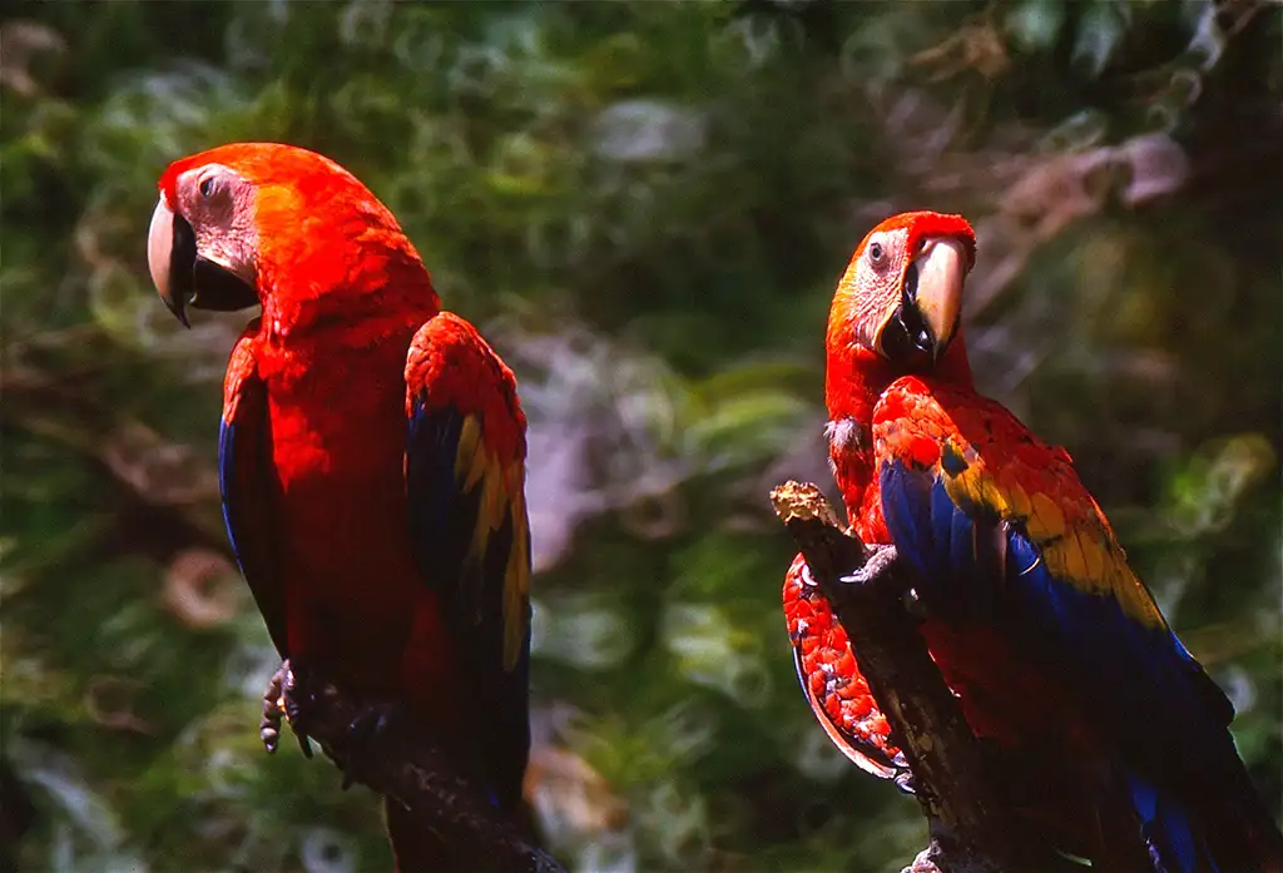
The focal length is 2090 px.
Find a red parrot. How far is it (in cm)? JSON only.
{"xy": [363, 455], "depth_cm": 106.2}
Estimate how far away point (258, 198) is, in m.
1.072
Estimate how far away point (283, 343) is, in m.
1.064
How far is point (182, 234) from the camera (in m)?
1.090
